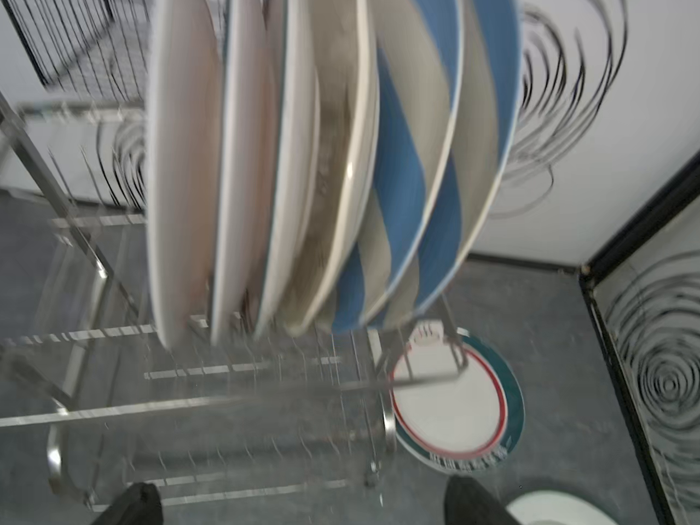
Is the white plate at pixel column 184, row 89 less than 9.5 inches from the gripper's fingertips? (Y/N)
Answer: Y.
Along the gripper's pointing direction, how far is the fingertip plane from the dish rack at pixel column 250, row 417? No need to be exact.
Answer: 31 centimeters.
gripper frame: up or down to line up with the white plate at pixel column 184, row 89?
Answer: Up.
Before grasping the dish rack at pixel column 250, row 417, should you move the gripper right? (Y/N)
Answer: N.
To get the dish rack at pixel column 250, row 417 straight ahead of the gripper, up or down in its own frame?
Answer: Down.
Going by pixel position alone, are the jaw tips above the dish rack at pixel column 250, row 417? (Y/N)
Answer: N.
